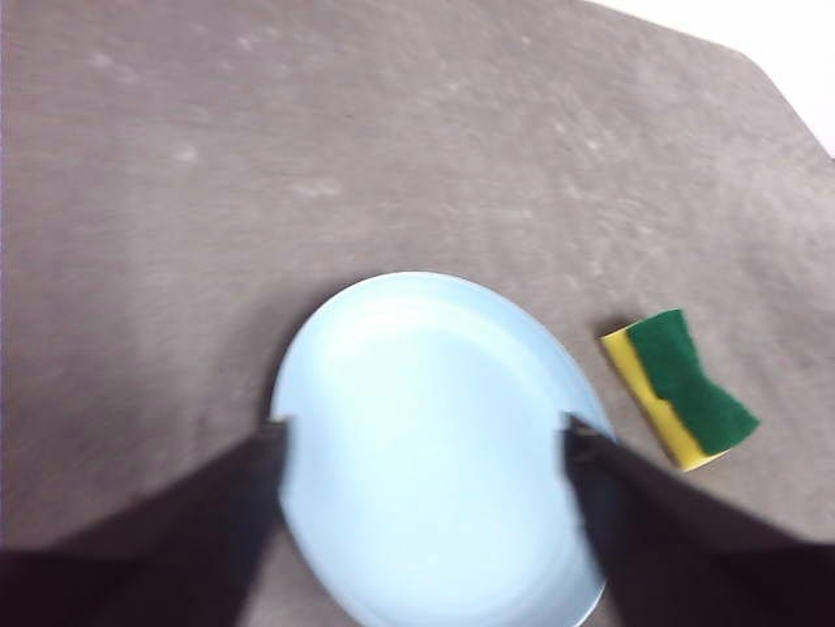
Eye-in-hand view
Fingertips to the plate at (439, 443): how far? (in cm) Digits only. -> 19.5
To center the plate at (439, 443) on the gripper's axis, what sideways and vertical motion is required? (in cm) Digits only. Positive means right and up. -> [0.6, -10.7]
